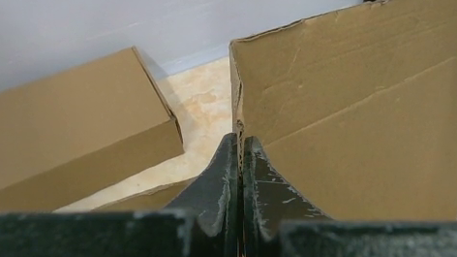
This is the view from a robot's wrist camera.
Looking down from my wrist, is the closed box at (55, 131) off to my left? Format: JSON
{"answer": true}
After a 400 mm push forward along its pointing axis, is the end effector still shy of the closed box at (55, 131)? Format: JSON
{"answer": false}
